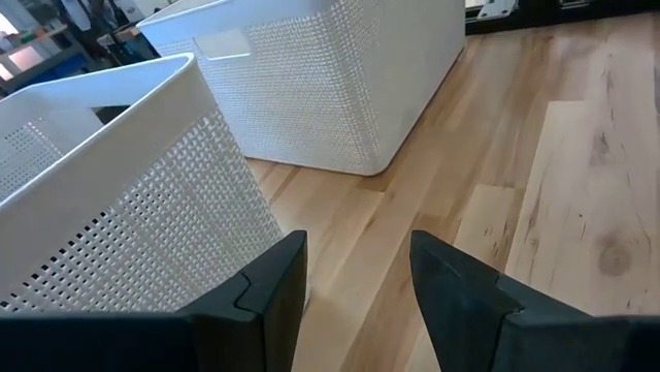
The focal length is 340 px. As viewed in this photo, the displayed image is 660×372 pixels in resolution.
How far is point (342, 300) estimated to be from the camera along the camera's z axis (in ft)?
0.94

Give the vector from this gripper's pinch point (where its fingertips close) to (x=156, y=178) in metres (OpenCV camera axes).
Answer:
(-0.098, -0.024, 0.057)

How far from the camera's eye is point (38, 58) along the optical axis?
11.047 feet

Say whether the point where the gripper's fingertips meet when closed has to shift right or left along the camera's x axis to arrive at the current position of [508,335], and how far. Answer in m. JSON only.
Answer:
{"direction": "right", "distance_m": 0.021}

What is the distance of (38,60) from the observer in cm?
336.8

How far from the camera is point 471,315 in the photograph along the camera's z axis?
2.72 inches

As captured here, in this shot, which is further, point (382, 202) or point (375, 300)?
point (382, 202)

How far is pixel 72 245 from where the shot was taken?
0.14 m

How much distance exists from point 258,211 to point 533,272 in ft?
0.68

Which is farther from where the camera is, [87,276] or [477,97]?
[477,97]

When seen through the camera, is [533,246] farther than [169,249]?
Yes

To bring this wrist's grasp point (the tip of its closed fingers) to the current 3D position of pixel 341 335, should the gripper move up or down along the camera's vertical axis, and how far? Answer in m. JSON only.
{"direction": "down", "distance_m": 0.096}

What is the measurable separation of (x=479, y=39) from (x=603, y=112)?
265 mm

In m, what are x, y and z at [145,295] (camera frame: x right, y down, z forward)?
(-0.097, 0.055, 0.172)

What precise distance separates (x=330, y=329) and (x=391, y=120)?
222mm

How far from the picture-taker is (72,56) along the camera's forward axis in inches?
136.15

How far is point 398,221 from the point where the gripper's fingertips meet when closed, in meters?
0.23

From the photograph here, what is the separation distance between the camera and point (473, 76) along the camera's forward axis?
467mm

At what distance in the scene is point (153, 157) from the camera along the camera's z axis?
163mm

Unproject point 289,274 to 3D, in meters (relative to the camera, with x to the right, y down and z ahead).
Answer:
(-0.010, 0.019, 0.076)

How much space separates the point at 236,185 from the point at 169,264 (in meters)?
0.06

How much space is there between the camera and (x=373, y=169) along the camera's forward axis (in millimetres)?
376

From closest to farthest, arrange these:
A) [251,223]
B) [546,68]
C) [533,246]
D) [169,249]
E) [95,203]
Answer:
[95,203] < [169,249] < [251,223] < [533,246] < [546,68]

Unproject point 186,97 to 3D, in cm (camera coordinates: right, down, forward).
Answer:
(-7.4, -4.6, 16.9)

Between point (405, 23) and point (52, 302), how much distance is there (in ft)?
1.18

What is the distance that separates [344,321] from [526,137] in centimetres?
26.4

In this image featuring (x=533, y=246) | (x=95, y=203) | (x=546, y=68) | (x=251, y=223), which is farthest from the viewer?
(x=546, y=68)
